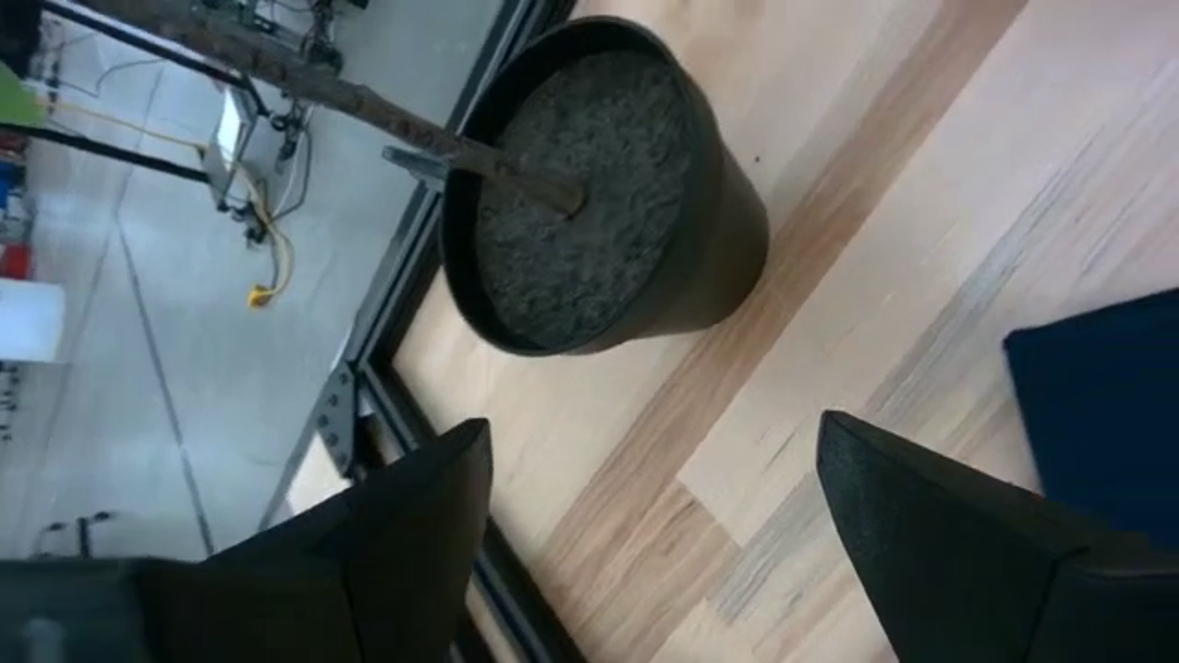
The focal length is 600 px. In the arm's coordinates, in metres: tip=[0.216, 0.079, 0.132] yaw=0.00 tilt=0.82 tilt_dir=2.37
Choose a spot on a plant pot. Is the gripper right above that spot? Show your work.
Plant pot: at (706, 260)
Going straight down, the gripper lands at: (864, 445)
Offset right in the picture ≈ -0.028 m
Offset up in the picture ≈ 0.061 m
Picture right, in the arm's axes = (cos(yaw), sin(yaw)) = (cos(0.00), sin(0.00)) = (1.000, 0.000)
Picture up, in the arm's axes = (-sin(yaw), cos(yaw)) = (0.000, 1.000)
Move = offset right × picture right + offset up × picture up = -0.028 × (1.000, 0.000) + 0.061 × (0.000, 1.000) = (-0.028, 0.061) m
New position = tip + move = (0.216, 0.079) + (-0.028, 0.061) = (0.188, 0.140) m
Distance to move = √((-0.028)² + 0.061²) = 0.067 m
Lined up (within 0.02 m)? 0.067 ≥ 0.02, so no
